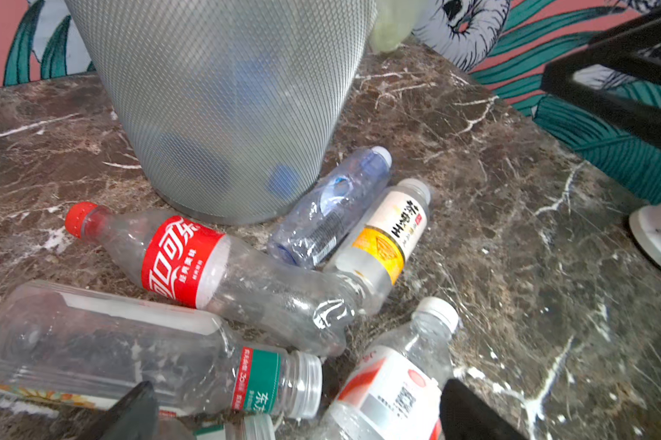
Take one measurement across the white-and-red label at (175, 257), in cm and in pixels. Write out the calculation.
Real span ≈ 4.4 cm
Opposite edges: (148, 246), (203, 268)
Apparent span = √((203 − 148)² + (268 − 246)²) = 59 px
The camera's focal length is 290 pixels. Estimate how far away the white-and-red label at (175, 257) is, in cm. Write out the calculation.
Distance from the camera = focal length × real span ÷ apparent span = 290 × 4.4 ÷ 59 = 21.6 cm
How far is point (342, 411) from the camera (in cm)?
18.4
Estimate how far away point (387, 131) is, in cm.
43.5
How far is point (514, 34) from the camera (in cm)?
54.9
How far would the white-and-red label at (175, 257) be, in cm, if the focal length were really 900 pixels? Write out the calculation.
Distance from the camera = focal length × real span ÷ apparent span = 900 × 4.4 ÷ 59 = 67.1 cm
